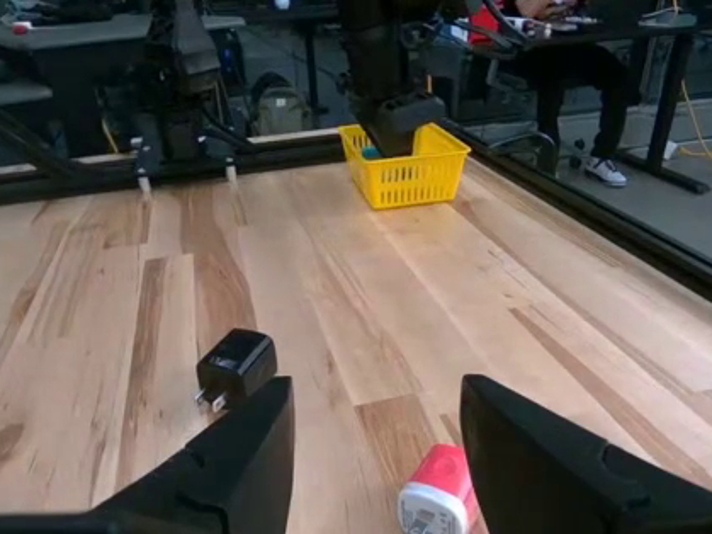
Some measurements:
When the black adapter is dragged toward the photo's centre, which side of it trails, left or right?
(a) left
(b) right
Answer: (a) left
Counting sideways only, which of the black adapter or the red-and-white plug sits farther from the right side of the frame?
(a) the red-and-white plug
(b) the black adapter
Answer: (b) the black adapter
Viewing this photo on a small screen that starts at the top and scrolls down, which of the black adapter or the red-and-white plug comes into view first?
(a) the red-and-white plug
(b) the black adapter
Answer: (b) the black adapter
